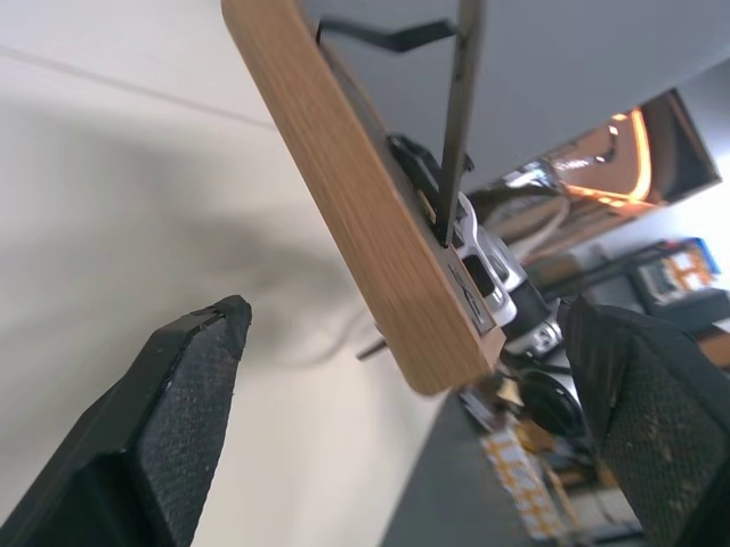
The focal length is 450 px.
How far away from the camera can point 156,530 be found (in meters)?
0.062

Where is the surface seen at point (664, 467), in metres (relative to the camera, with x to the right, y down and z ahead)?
(0.044, 0.029, 0.065)

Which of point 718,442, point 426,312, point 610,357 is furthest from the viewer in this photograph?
point 426,312

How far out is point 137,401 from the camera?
62mm

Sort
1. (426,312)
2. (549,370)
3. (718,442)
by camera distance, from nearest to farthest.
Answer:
(718,442) < (426,312) < (549,370)

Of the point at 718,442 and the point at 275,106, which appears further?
the point at 275,106

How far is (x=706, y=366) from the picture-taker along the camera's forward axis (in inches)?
2.64

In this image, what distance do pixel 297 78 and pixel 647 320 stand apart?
115 mm

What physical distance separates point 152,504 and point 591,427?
0.076 m

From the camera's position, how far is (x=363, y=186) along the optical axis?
5.08 inches

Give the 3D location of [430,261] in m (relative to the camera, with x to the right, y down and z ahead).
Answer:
(0.018, -0.004, 0.121)

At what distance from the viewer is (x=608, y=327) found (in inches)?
3.22

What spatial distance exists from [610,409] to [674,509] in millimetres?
18

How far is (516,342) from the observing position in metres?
0.354

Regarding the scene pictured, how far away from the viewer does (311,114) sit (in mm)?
136

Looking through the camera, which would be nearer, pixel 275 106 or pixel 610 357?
pixel 610 357

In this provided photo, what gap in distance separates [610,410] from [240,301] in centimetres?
7.7

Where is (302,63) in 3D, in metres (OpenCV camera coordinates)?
(-0.019, -0.065, 0.137)

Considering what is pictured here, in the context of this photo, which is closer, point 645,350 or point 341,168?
point 645,350

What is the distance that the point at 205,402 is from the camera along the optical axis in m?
0.078

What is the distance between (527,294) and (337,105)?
0.253 m

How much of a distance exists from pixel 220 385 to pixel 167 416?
0.074 feet

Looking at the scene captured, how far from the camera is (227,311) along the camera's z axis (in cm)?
9.2
